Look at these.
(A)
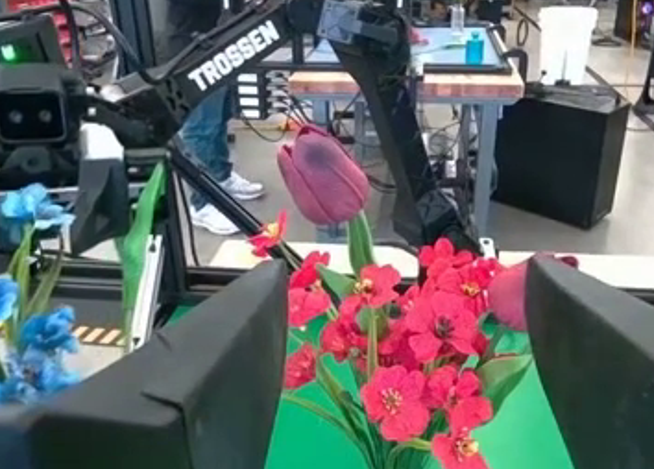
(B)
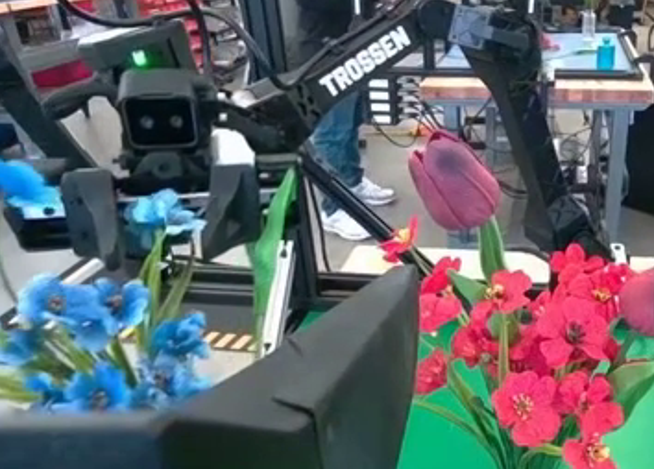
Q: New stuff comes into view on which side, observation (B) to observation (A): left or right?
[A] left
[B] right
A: B
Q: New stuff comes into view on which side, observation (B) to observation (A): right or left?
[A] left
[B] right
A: B
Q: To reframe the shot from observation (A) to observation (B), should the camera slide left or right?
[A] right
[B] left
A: B
